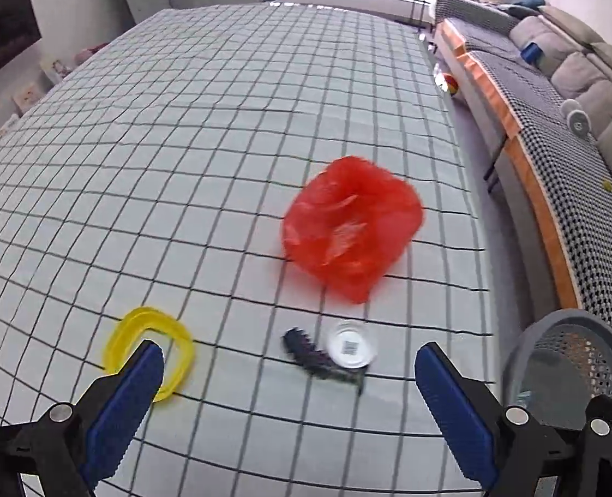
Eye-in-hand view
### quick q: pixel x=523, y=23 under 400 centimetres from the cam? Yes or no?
yes

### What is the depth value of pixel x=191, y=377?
24.0 centimetres

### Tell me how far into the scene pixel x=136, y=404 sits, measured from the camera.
8.5 centimetres

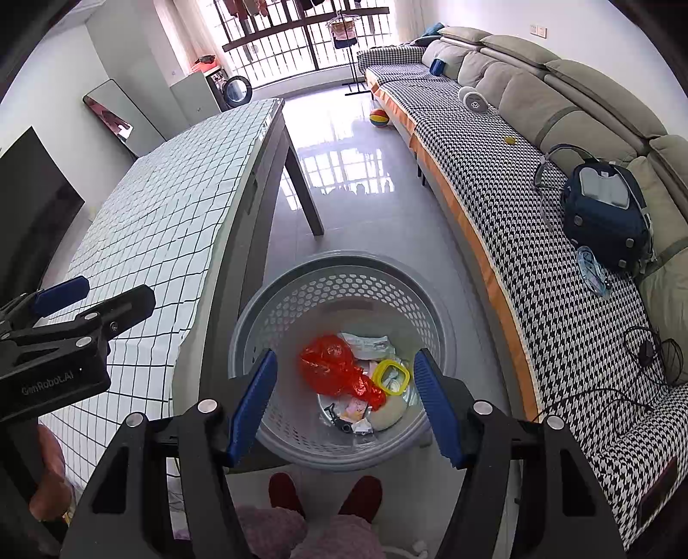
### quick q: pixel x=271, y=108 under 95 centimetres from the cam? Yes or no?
yes

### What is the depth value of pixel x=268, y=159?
59.1 centimetres

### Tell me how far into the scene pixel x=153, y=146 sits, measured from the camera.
160.0 centimetres

